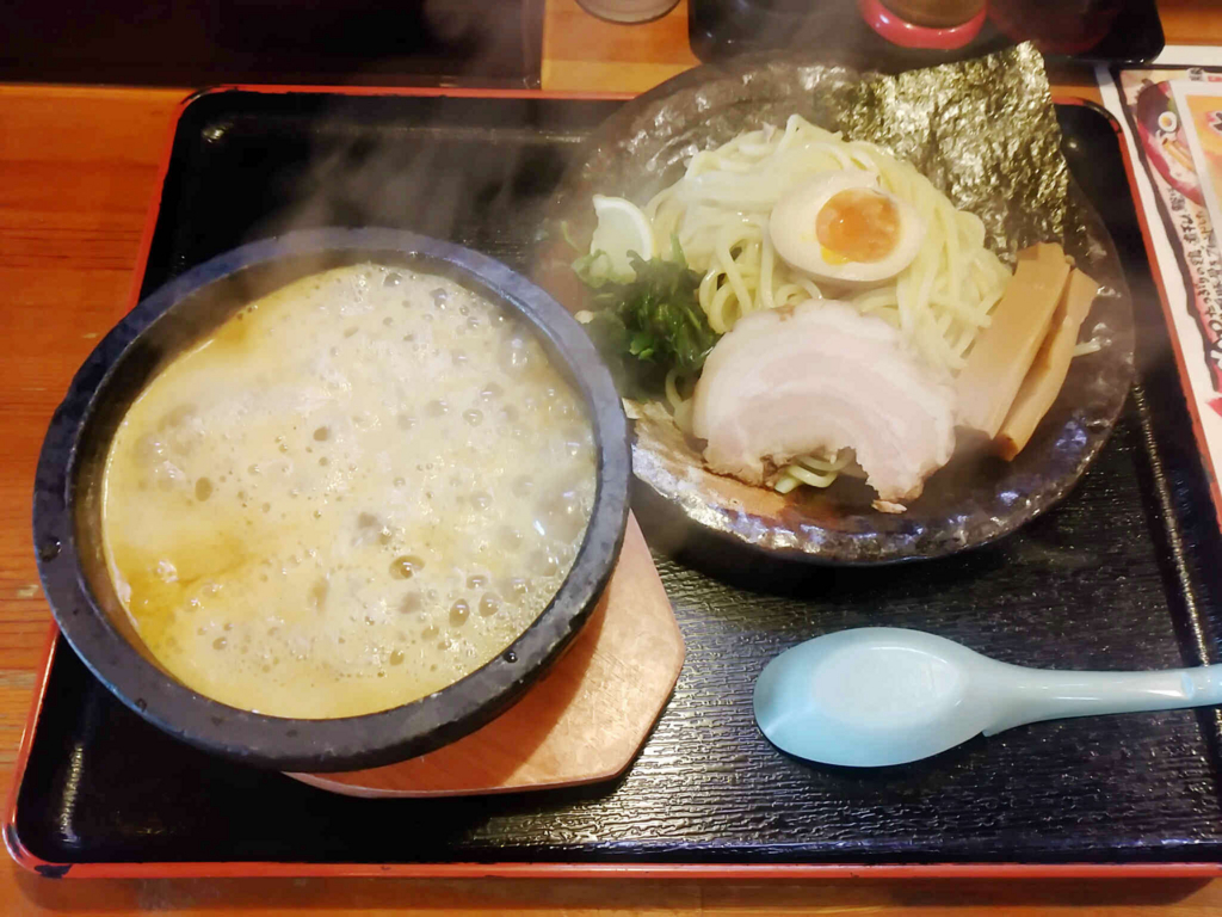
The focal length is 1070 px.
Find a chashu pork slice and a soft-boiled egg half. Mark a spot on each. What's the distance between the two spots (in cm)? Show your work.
Chashu pork slice: pixel (824, 398), depth ≈ 35.0 cm
Soft-boiled egg half: pixel (846, 229), depth ≈ 37.9 cm
Difference across the image ≈ 6.3 cm
Depth difference = 37.9 − 35.0 = 2.9 cm
Total distance = √(difference across the image² + depth difference²) = √(6.3² + 2.9²) = 6.9 cm
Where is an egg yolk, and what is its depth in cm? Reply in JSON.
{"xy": [857, 226], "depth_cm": 37.8}
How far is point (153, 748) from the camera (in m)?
0.297
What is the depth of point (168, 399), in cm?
25.5
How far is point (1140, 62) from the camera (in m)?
0.453
